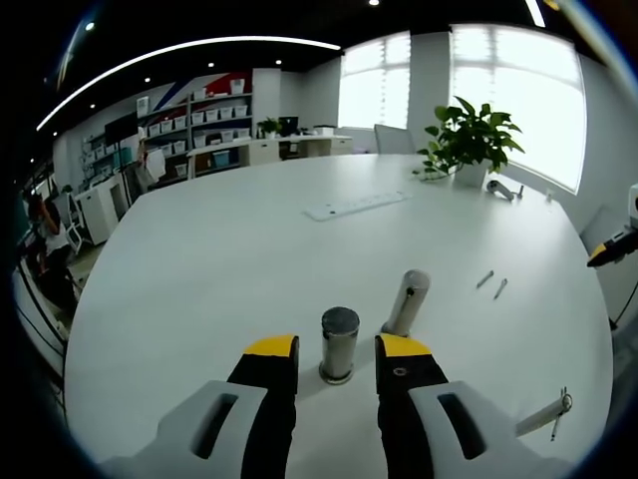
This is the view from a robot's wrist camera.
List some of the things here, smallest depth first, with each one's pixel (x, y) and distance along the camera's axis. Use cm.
metal cylindrical pin: [340, 325], 10.1 cm
metal cylindrical pin: [416, 283], 12.9 cm
green potted plant: [468, 142], 59.5 cm
white office chair: [389, 140], 123.3 cm
green potted plant: [270, 127], 260.9 cm
white storage bin: [197, 118], 316.4 cm
white storage bin: [236, 85], 322.3 cm
white storage bin: [211, 115], 329.8 cm
white storage bin: [225, 113], 345.5 cm
white storage bin: [239, 111], 360.1 cm
white storage bin: [227, 136], 376.7 cm

